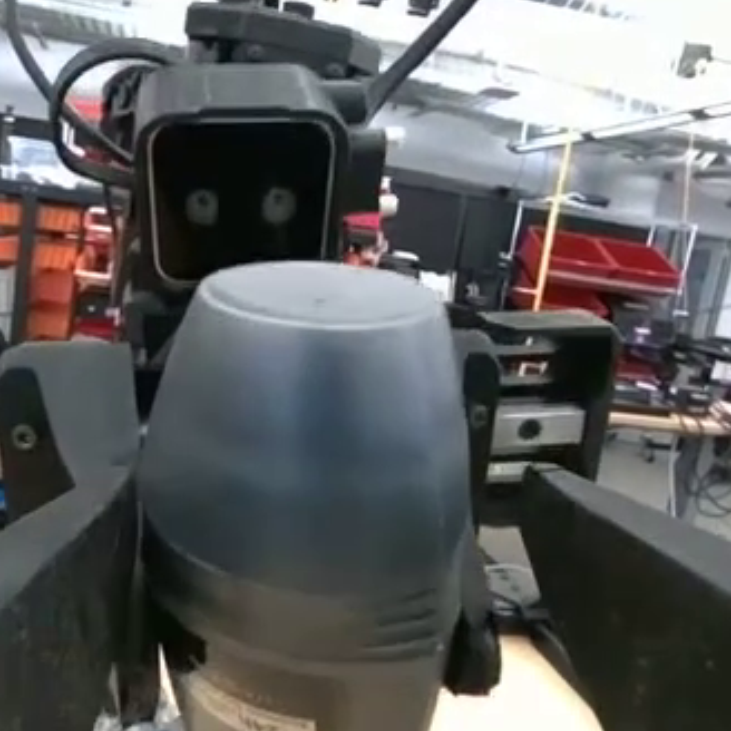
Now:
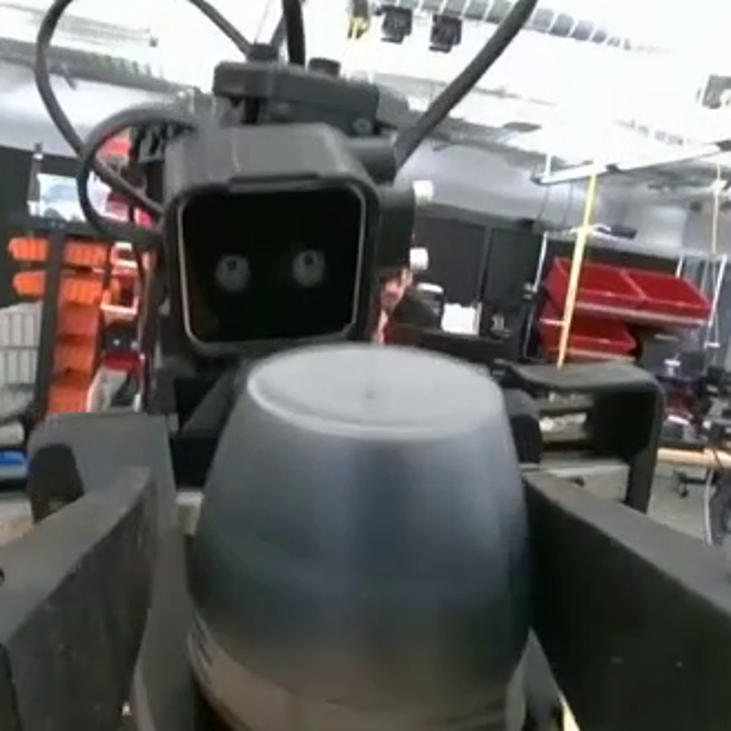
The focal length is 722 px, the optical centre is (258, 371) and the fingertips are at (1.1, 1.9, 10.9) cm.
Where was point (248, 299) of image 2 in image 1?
[217, 233]
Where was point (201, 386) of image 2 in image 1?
[170, 322]
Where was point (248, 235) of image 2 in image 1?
[219, 170]
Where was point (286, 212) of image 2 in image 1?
[256, 149]
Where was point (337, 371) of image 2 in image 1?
[289, 277]
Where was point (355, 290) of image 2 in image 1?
[323, 230]
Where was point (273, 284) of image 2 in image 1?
[242, 220]
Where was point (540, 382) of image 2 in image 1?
[498, 323]
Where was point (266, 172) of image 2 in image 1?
[237, 106]
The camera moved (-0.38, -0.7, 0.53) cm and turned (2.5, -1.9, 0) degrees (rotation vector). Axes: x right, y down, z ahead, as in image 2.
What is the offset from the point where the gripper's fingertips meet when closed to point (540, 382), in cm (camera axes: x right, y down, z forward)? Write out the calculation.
In image 1: (498, 323)
Lens distortion: small
With the camera's turn undone = (498, 323) rotated by (-2.5, 1.9, 0) degrees = (524, 354)
Parallax in y = 354 − 382 = -28 px
Pixels from centre = 354 − 371 = -17 px
Depth = (focal length × move down − pixels from centre × move ahead) / parallax = (722 × (-0.7) − (-17) × 0.53) / (-28) = (-505.4 − (-9.01)) / (-28) = -496.39 / (-28) = 17.7 cm
Right of the camera = (x − centre x) × depth / focal length = (540 − 258) × 17.7 / 722 = 6.9 cm
Down from the camera = (y − centre y) × depth / focal length = (382 − 371) × 17.7 / 722 = 0.3 cm
Offset = (right, down, depth) − fingertips = (6.9, 0.3, 17.7) − (1.1, 1.9, 10.9) = (5.8, -1.6, 6.8) cm
If I closed now, would that point be between the fingertips? no
